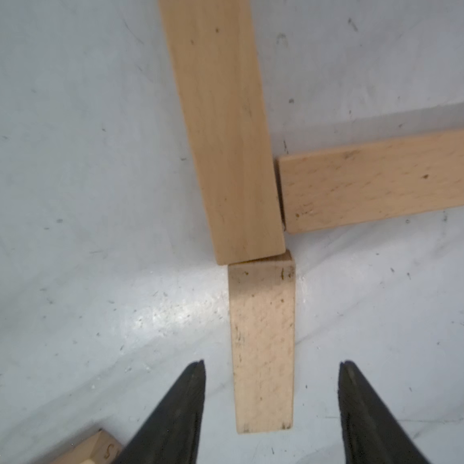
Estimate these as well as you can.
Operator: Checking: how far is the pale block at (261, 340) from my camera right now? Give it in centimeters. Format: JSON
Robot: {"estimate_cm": 12.1}
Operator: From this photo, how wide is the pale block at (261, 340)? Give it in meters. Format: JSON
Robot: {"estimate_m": 0.028}
